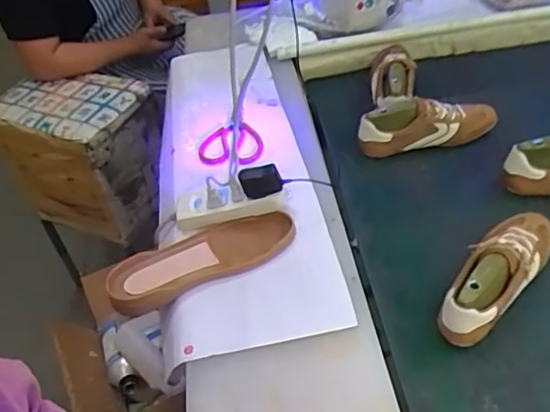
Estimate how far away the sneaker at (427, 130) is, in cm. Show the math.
Opposite edges: (357, 133), (495, 111)
Physical size across the view ~ 25.3 cm
Size in the image = sqrt((495 - 357)**2 + (133 - 111)**2) = 140 px
Focal length ~ 550 px
Depth = focal length * physical size / size in the image = 550 * 25.3 / 140 = 99.4 cm
